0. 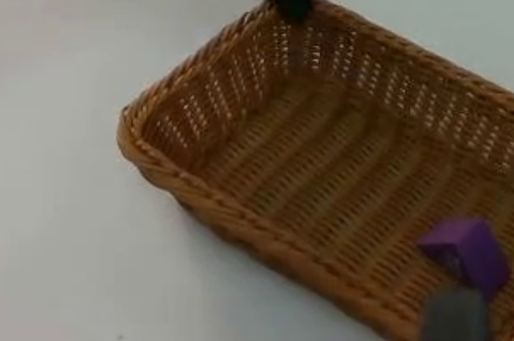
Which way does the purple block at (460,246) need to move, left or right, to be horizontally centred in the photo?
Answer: Left
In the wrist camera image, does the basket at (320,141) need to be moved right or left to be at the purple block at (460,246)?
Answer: Right
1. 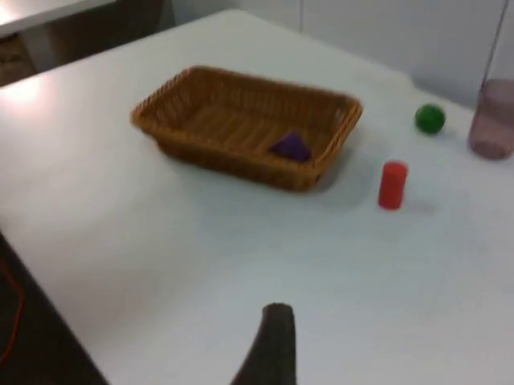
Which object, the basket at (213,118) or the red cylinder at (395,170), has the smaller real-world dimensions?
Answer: The red cylinder
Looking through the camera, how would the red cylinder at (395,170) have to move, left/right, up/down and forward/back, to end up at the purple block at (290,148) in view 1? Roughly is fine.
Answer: Left 118 mm, up 38 mm, forward 93 mm
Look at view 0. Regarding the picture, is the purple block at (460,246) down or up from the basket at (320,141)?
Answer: Down
